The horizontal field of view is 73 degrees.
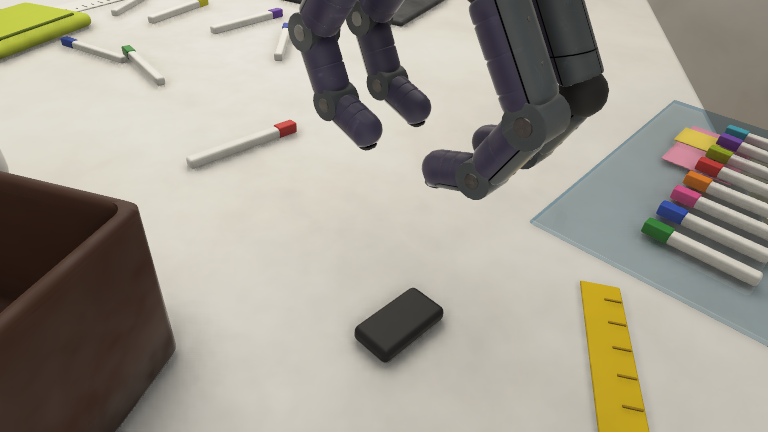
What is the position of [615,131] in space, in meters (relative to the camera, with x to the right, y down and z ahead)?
(0.313, -0.114, 0.699)

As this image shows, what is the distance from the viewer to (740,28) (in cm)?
198.8

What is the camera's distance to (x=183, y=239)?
46.8 centimetres

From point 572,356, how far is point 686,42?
2138mm

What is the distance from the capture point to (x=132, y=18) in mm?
930

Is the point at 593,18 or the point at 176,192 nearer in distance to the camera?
the point at 176,192

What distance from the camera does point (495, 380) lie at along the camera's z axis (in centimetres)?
37.0

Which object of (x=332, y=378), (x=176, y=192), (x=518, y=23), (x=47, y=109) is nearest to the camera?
(x=518, y=23)

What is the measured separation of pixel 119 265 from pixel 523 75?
0.234 meters

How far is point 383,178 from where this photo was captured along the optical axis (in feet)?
1.867

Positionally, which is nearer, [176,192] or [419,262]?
[419,262]

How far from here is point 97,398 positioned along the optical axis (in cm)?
29.4

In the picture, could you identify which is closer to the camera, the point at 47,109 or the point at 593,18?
the point at 47,109

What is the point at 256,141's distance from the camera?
0.600m

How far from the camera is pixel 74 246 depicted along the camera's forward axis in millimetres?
324

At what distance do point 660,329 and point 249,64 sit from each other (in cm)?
66.0

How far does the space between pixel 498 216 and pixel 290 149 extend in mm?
252

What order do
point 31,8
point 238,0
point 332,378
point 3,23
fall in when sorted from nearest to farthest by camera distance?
point 332,378
point 3,23
point 31,8
point 238,0

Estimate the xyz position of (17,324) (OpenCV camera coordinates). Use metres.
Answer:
(-0.162, 0.048, 0.229)

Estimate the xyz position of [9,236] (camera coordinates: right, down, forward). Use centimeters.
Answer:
(-24.4, 1.3, 33.6)

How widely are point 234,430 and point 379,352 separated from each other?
10.8cm

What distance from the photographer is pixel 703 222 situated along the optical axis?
51.4 cm

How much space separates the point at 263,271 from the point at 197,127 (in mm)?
275
